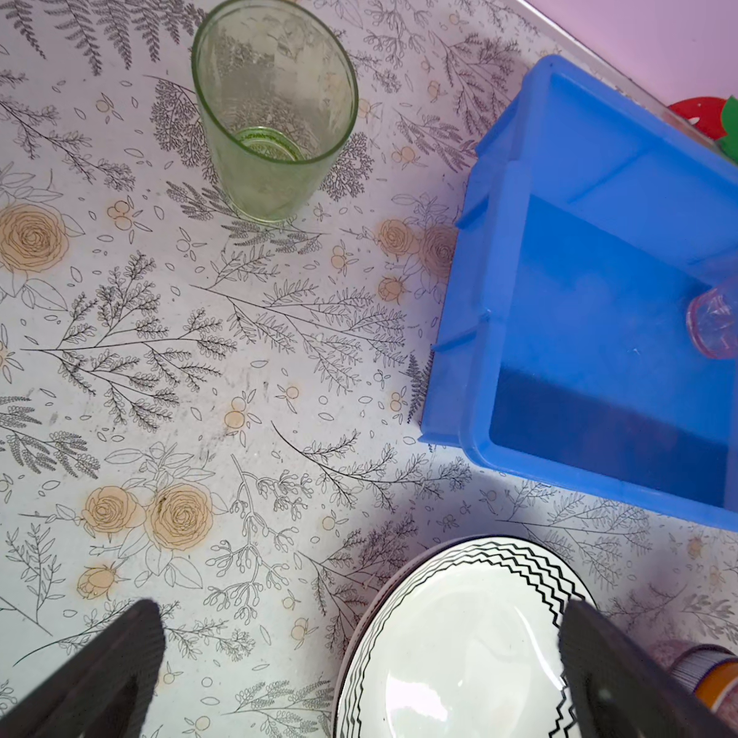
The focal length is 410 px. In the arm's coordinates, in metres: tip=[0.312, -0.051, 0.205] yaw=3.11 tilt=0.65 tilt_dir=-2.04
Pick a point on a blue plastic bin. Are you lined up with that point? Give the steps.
Blue plastic bin: pixel (612, 219)
Spot straight below the gripper: (271, 502)
Offset right in the image ≈ 0.289 m
Offset up in the image ≈ 0.220 m
Image right, in the arm's axes = (cos(yaw), sin(yaw)) = (cos(3.11), sin(3.11)) = (-1.000, 0.032)
Image up, in the arm's axes = (-sin(yaw), cos(yaw)) = (-0.032, -1.000)
Move = offset right × image right + offset up × image up = 0.289 × (-1.000, 0.032) + 0.220 × (-0.032, -1.000) = (-0.296, -0.211) m
Target = tip + move = (0.312, -0.051) + (-0.296, -0.211) = (0.016, -0.262) m
Distance to move = √((-0.296)² + (-0.211)²) = 0.364 m
Lined up (within 0.02 m)? 0.364 ≥ 0.02, so no
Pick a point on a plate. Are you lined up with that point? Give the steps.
Plate: pixel (452, 662)
Spot straight below the gripper: (271, 502)
Offset right in the image ≈ 0.129 m
Offset up in the image ≈ -0.110 m
Image right, in the arm's axes = (cos(yaw), sin(yaw)) = (cos(3.11), sin(3.11)) = (-1.000, 0.032)
Image up, in the arm's axes = (-sin(yaw), cos(yaw)) = (-0.032, -1.000)
Move = offset right × image right + offset up × image up = 0.129 × (-1.000, 0.032) + (-0.110) × (-0.032, -1.000) = (-0.125, 0.114) m
Target = tip + move = (0.312, -0.051) + (-0.125, 0.114) = (0.187, 0.063) m
Distance to move = √((-0.125)² + 0.114²) = 0.169 m
Lined up (within 0.02 m)? 0.169 ≥ 0.02, so no
